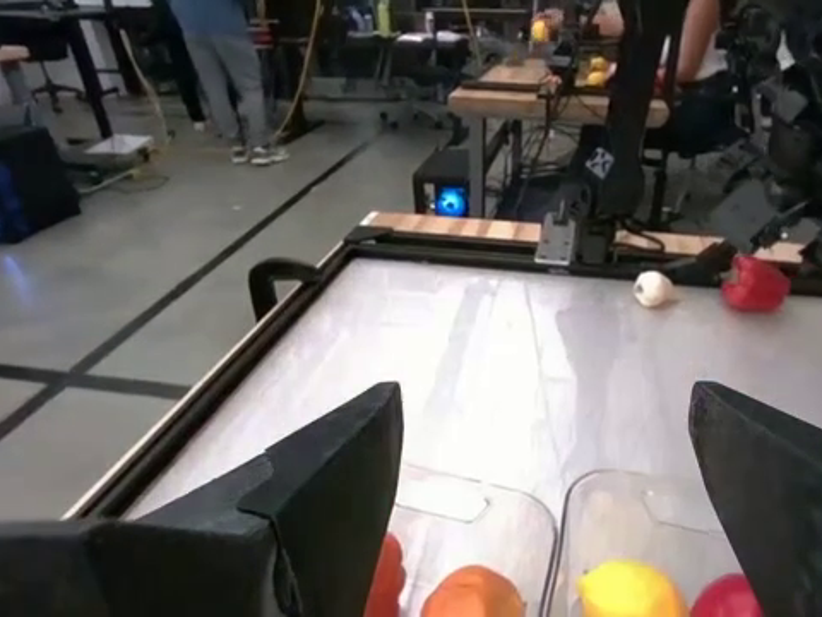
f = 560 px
The gripper should point straight at the yellow lemon seen at (624, 590). How far must it move in each in-plane direction (inches)? Answer in JSON. Positive means right and up.

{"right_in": 2.7, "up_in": -8.9}

How far to go forward till I'm level with the yellow lemon seen at (624, 590) (inches)? Answer in JSON.

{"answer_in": 6.6}

